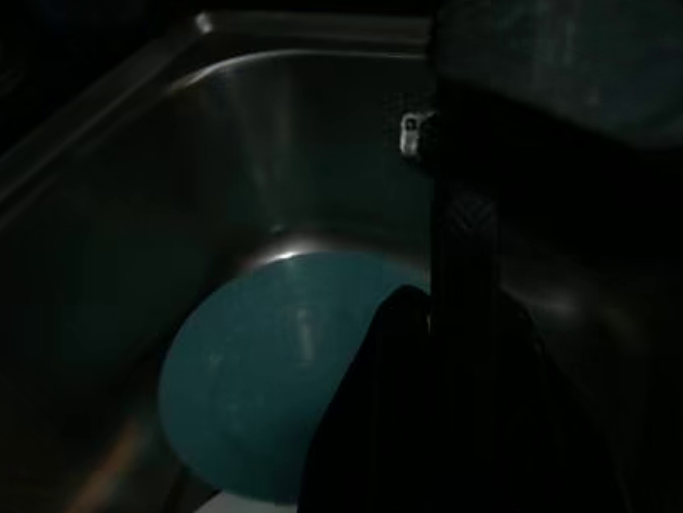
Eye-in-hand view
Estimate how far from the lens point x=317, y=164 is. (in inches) 20 inches
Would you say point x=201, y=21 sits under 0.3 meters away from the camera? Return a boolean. false
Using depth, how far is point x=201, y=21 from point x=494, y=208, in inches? 18 inches
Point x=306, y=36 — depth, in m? 0.46 meters
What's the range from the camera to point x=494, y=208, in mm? 71 millimeters
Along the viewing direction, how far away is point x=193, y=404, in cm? 46 centimeters
